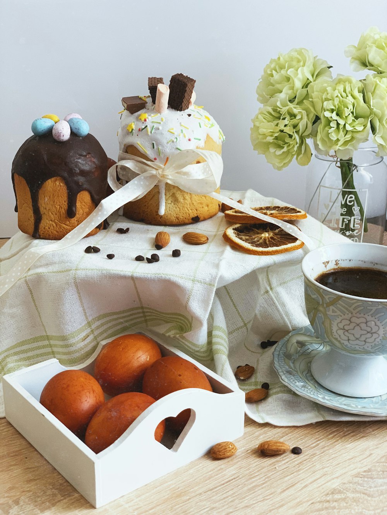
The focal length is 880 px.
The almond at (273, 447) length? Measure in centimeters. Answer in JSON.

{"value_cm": 2.3}

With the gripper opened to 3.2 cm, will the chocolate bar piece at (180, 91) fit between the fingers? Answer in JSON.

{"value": true}

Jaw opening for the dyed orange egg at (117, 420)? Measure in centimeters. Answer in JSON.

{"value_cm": 4.4}

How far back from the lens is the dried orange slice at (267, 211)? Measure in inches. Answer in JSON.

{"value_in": 30.0}

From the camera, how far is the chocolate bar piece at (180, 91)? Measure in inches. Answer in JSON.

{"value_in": 28.9}

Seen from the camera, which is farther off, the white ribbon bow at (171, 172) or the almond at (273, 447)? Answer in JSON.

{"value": "white ribbon bow"}

